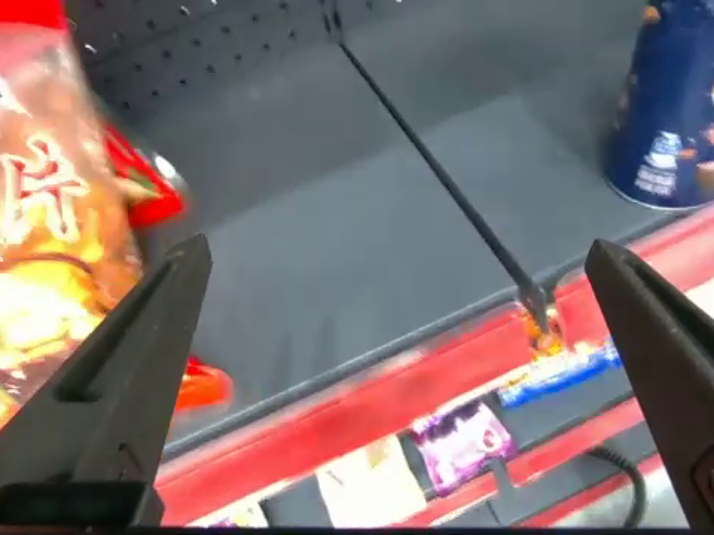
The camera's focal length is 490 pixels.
Q: Give me the range from the camera to the spot at (542, 318). Answer in cm. Just the number.
A: 25.8
Q: Who's closer to the camera, the spot at (505, 109) or the spot at (51, 247)?
A: spot at (51, 247)
Q: what is distance of the spot at (524, 125) to the camera
Answer in cm. Just the number.
A: 32.2
Q: Let me know the depth of the spot at (381, 107). Answer in cm. Just the number.
A: 36.6
